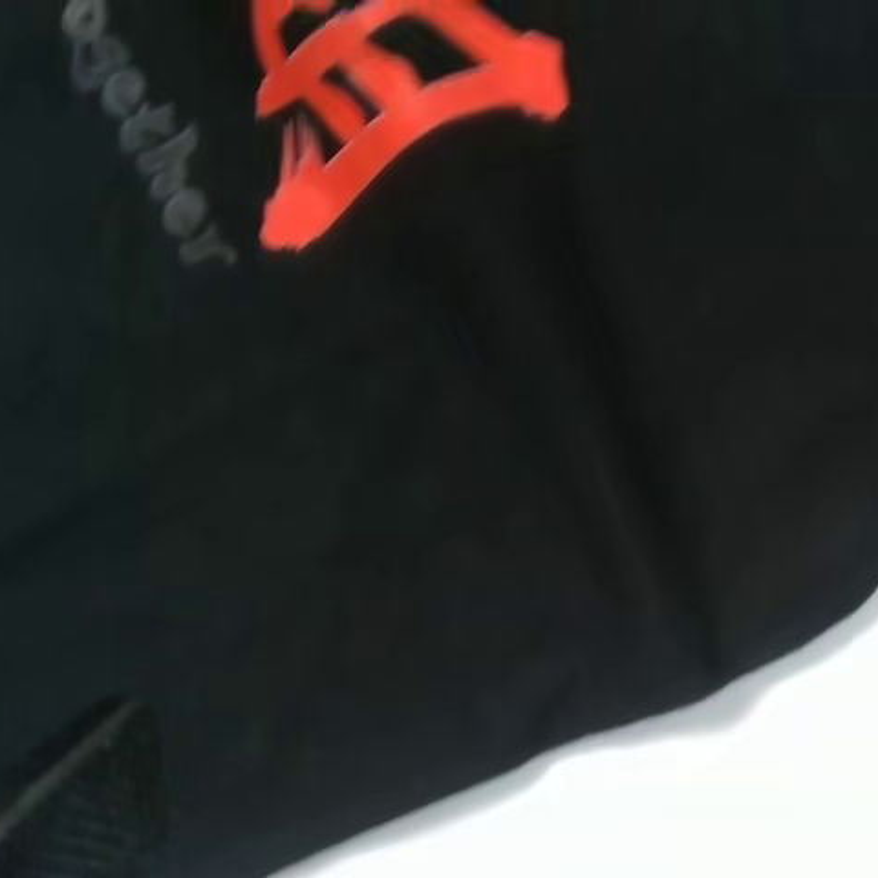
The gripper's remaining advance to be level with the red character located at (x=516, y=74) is 0.114 m.
